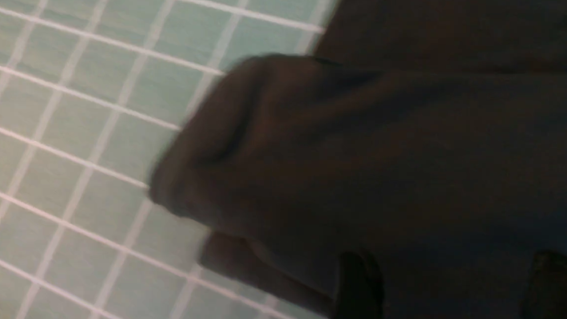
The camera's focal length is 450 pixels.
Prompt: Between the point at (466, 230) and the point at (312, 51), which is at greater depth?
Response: The point at (312, 51)

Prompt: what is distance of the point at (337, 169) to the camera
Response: About 22.8 cm

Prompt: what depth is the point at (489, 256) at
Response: About 20.4 cm

